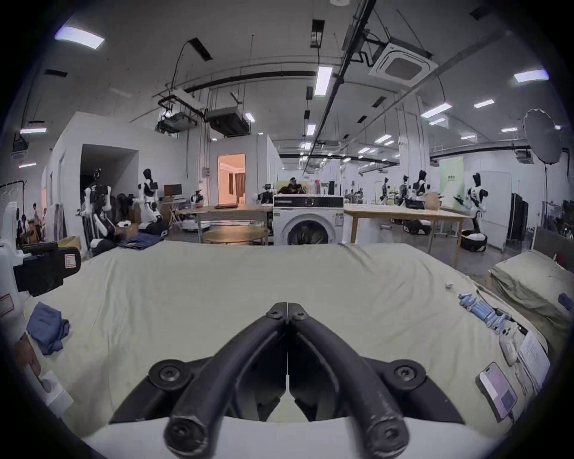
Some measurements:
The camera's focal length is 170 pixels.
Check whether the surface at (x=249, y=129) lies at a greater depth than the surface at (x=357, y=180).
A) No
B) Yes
A)
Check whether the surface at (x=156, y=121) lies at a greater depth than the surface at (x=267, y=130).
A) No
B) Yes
A)
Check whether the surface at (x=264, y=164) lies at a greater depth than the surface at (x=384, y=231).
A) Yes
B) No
A)
